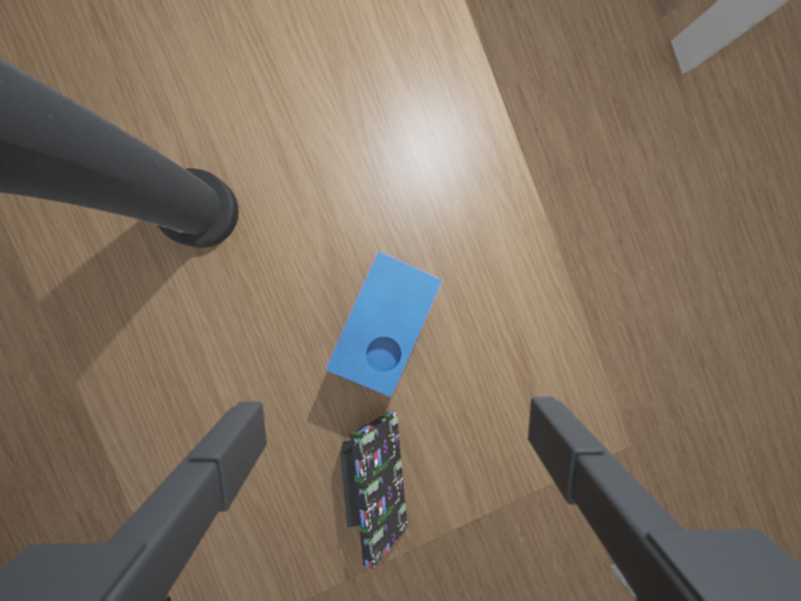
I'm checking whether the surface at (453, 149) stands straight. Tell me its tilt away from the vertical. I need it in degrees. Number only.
90

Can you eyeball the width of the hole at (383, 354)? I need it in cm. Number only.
4

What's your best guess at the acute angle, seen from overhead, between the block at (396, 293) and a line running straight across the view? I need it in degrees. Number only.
66

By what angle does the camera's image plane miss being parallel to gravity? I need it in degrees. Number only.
85

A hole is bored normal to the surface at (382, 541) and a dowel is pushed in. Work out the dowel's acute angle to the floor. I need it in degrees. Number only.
39

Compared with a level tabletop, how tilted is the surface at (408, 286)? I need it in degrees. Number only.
0

